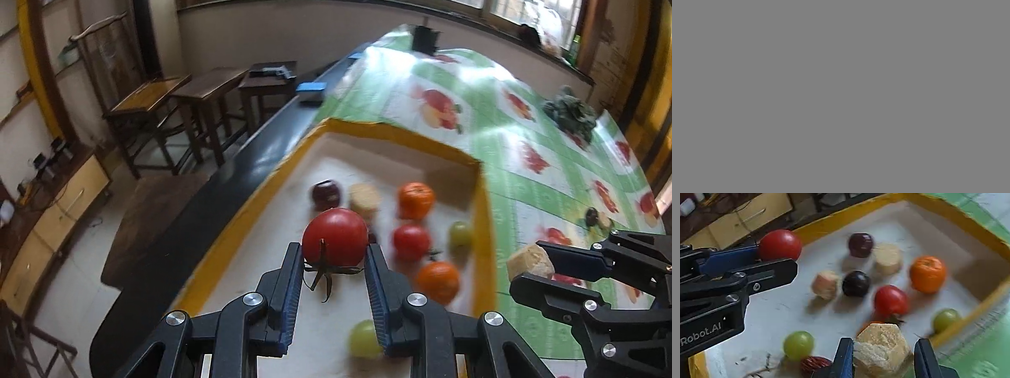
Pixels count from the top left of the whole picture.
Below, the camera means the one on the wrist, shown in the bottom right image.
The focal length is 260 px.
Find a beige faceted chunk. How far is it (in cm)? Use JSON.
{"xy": [883, 350], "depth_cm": 11.2}
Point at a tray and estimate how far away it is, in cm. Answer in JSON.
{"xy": [962, 216], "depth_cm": 25.7}
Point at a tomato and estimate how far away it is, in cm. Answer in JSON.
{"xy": [779, 244], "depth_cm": 17.2}
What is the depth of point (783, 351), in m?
0.224
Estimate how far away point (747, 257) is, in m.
0.178
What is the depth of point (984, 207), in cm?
31.3
